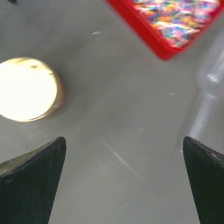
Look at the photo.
From the look of it, the red tray at pixel column 169, row 18 is 0.32 meters from the camera.
From the lens, the jar at pixel column 22, row 88 is about 0.26 meters away.
In camera coordinates, point column 97, row 73 has a depth of 0.34 meters.
The z-distance from the camera to point column 132, row 58 is 0.34 meters.
From the look of it, point column 21, row 42 is 0.33 meters from the camera.
